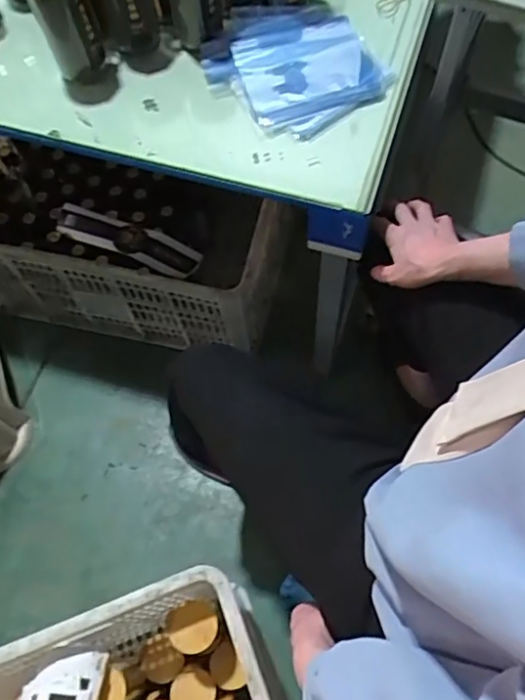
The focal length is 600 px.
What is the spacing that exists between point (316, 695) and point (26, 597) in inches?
31.34

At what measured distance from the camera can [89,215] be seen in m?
1.103

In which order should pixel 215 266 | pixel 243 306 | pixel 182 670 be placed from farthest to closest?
pixel 215 266 → pixel 243 306 → pixel 182 670

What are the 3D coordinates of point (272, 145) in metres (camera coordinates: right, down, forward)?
(0.012, -0.243, 0.711)

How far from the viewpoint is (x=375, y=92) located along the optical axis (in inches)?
28.90

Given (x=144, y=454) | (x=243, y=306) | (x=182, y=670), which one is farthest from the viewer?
(x=144, y=454)

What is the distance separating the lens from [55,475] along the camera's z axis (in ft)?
3.805

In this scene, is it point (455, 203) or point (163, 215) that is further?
point (455, 203)

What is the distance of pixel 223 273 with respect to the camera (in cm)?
131.8

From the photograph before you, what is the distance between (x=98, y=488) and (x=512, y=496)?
3.187 feet

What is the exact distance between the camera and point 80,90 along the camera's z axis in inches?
29.95

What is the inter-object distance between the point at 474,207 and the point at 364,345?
49.7 cm

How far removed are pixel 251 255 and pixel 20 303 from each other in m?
0.548

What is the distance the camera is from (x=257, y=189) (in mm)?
698

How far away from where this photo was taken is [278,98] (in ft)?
2.410

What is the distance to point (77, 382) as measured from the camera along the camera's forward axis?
123.9 cm

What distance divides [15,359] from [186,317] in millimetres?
382

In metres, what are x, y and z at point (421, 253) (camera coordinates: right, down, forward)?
(0.190, -0.115, 0.707)

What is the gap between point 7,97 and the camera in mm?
857

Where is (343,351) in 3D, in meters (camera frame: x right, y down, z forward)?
(0.160, 0.003, 1.172)

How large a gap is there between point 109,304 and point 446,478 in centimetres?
86.0

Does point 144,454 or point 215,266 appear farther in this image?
point 215,266

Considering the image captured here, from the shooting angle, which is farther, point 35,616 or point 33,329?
point 33,329
